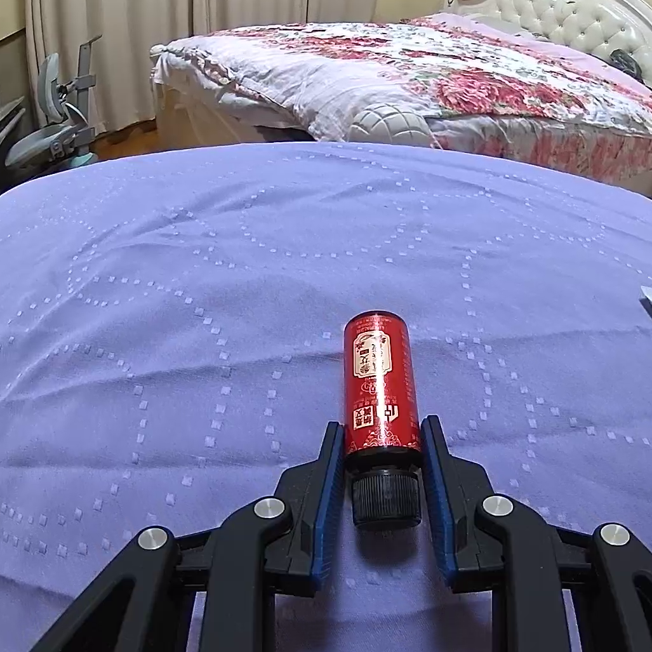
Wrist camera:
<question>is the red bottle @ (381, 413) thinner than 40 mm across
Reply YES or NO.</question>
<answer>YES</answer>
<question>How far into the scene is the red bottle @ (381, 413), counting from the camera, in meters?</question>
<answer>approx. 0.111 m</answer>
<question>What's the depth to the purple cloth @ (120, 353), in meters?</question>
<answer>approx. 0.144 m</answer>
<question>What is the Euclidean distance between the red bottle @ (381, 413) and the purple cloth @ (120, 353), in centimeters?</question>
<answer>approx. 12.1 cm</answer>
